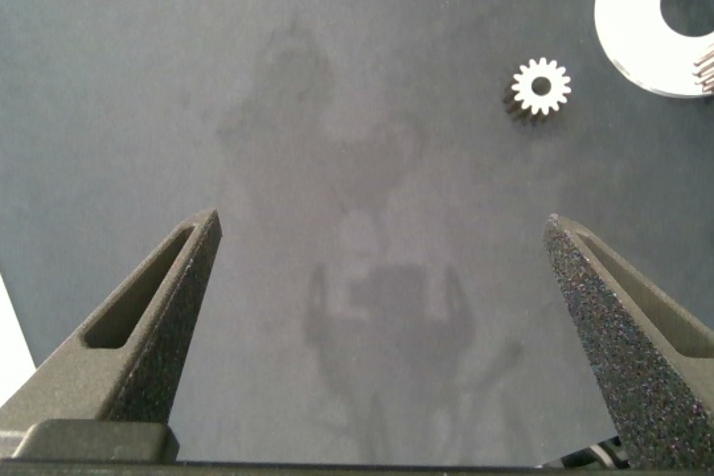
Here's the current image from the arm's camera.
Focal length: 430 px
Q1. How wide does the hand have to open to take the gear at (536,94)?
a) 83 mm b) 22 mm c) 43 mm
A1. c

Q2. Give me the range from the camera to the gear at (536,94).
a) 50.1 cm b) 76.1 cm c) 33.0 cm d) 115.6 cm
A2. c

